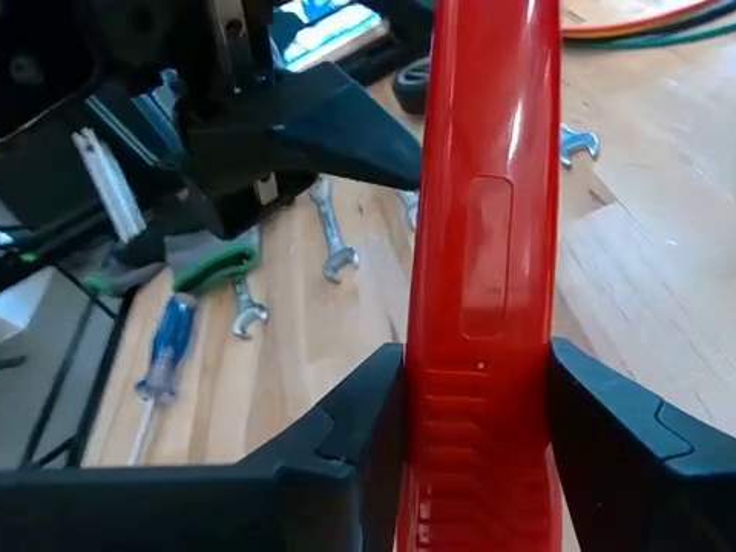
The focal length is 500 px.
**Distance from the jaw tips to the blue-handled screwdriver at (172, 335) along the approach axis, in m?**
0.243 meters

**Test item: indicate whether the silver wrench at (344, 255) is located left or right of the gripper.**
Left

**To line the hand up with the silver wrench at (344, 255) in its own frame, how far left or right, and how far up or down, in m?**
0.074 meters left, then 0.059 meters down

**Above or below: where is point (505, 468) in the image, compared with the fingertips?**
Below

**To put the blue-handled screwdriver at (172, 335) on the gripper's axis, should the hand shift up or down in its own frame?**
Down

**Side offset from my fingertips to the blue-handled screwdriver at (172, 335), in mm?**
208 millimeters left

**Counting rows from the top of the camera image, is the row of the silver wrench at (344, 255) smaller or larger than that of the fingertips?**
Smaller

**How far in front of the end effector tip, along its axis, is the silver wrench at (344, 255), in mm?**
256 millimeters

